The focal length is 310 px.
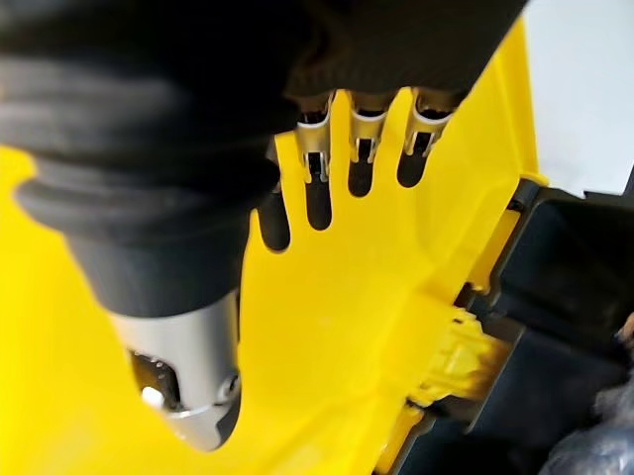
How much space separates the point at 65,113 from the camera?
1.86 inches

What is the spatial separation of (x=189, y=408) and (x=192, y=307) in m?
0.033

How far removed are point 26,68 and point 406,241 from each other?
265mm

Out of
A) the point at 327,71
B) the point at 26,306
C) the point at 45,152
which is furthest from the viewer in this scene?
the point at 26,306

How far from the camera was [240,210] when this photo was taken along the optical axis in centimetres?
6.2

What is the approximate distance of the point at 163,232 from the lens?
2.24 inches

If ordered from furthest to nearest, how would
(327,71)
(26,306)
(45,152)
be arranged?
(26,306), (327,71), (45,152)

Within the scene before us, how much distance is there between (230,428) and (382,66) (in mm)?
114

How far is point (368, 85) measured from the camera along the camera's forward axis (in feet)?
0.271

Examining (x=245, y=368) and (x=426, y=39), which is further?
(x=245, y=368)

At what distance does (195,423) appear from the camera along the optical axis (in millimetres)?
89

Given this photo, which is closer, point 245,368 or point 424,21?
point 424,21

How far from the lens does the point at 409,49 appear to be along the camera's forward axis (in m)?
0.069

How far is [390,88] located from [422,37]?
0.063ft

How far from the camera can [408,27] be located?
63 millimetres

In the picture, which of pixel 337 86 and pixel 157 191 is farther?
pixel 337 86

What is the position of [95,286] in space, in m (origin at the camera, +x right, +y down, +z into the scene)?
(-0.044, 0.007, 0.067)

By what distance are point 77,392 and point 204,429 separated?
0.415ft

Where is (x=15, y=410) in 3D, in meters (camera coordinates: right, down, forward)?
(-0.150, 0.083, 0.161)

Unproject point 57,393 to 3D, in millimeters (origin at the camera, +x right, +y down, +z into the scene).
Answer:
(-132, 77, 169)

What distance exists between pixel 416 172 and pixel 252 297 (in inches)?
4.87

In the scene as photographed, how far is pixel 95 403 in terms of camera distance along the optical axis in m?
0.178

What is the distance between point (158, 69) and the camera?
45 mm
